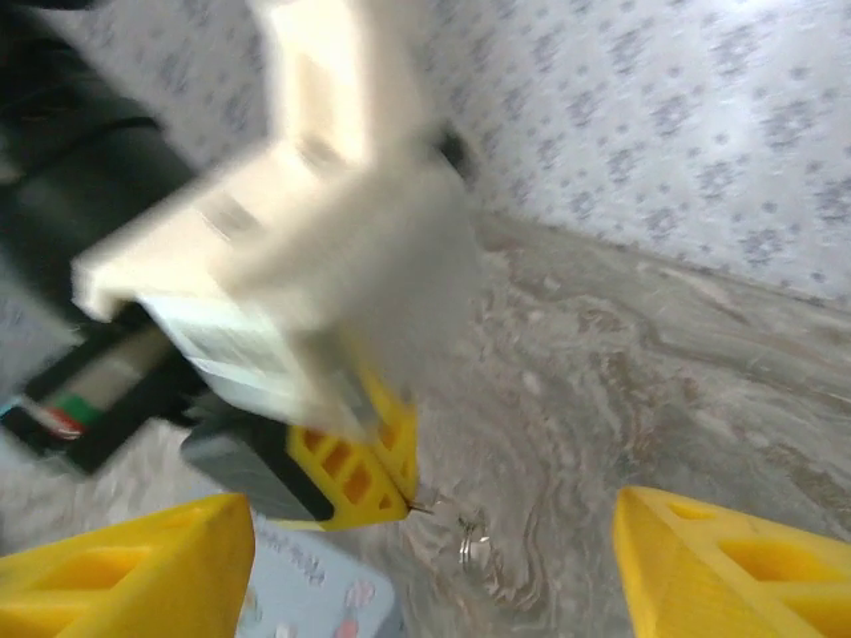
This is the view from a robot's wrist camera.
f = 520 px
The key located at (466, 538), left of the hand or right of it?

Right

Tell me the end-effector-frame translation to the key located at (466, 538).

Right by 2.6 cm / down by 23.6 cm / forward by 19.9 cm

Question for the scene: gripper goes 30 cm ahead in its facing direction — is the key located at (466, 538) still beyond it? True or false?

False

